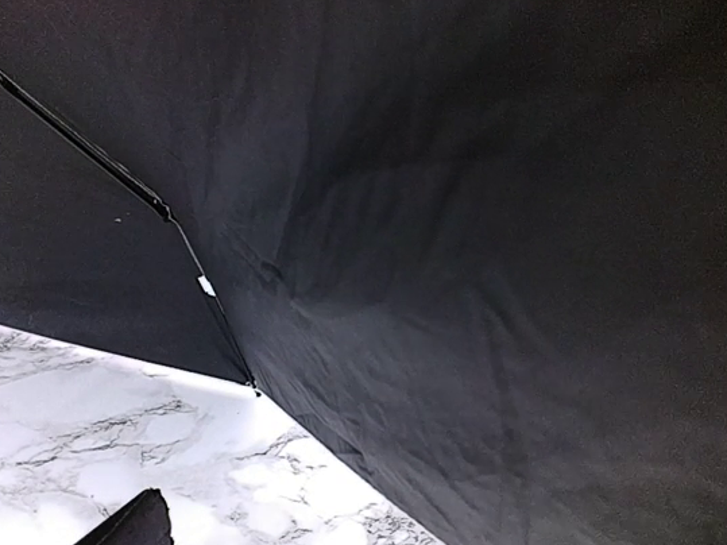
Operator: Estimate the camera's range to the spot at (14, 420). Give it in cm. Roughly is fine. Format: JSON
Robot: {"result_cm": 25}
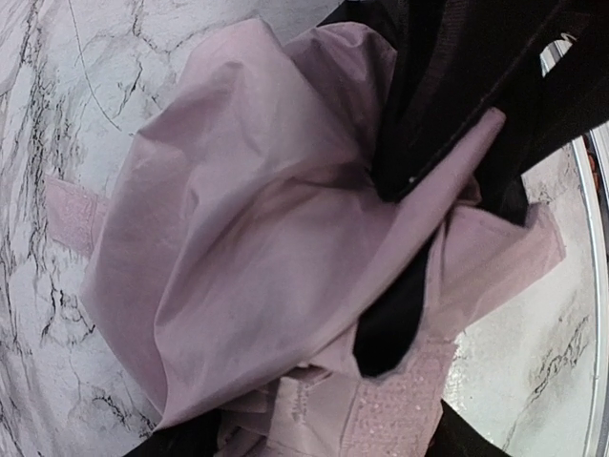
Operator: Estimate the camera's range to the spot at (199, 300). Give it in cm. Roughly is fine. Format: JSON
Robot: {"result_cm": 6}
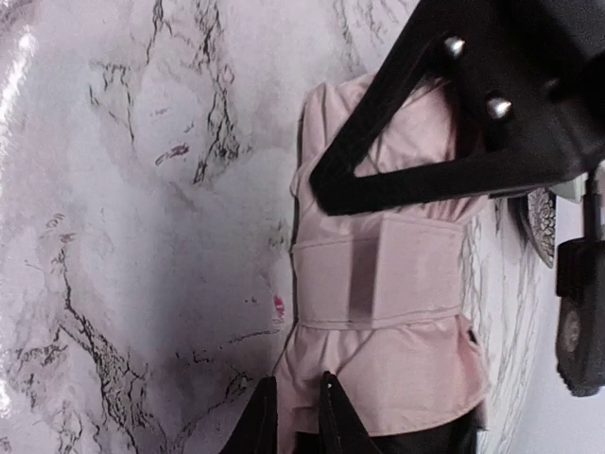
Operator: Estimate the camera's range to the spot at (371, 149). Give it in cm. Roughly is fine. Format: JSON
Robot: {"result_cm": 10}
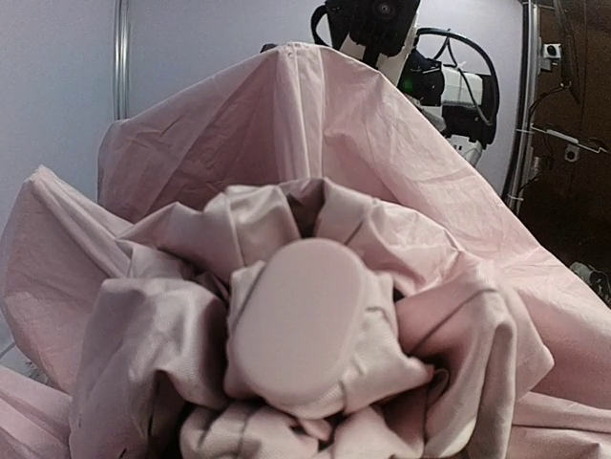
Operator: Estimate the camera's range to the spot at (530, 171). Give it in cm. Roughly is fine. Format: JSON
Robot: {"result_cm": 64}
